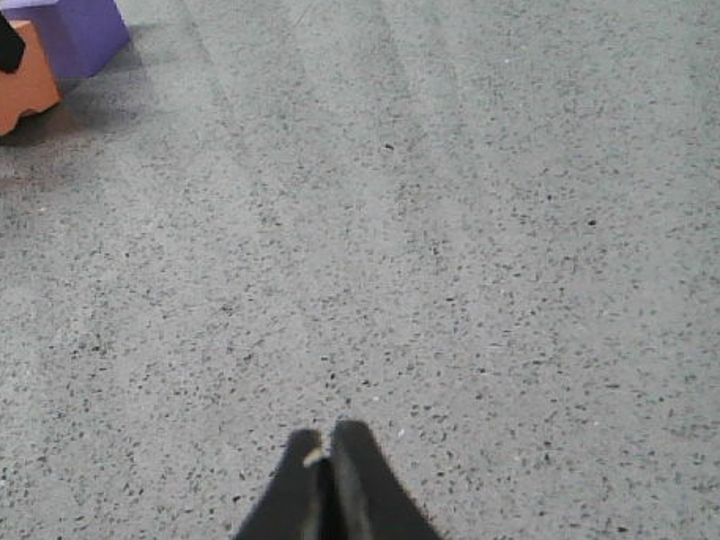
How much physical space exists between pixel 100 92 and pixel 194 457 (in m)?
0.35

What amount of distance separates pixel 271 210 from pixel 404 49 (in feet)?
0.54

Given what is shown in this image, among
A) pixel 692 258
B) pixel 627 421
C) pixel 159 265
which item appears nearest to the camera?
pixel 627 421

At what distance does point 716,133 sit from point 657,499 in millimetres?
199

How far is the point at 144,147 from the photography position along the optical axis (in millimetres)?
486

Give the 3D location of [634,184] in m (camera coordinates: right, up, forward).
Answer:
(0.124, 0.039, 0.360)

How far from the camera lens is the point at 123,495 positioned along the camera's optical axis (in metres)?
0.29

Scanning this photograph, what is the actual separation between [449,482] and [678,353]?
0.10 metres

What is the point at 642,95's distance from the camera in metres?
0.41

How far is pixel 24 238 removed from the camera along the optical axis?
0.44 m

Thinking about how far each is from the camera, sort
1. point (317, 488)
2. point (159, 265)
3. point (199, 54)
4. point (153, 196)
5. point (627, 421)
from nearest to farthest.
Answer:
point (317, 488), point (627, 421), point (159, 265), point (153, 196), point (199, 54)

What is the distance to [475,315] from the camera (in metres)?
0.32

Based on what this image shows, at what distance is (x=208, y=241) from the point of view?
40.0cm

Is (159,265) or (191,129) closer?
(159,265)

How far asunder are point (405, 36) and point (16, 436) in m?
0.34

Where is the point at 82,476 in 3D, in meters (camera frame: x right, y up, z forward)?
(-0.110, -0.082, 0.305)

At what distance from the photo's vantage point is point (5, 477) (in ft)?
1.03

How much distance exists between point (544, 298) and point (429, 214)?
0.261 ft

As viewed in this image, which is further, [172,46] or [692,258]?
[172,46]

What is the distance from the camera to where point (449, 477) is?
0.27m

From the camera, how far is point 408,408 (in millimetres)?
296

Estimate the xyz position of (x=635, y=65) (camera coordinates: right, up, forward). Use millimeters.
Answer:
(149, 111, 432)

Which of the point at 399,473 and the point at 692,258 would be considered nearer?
the point at 399,473
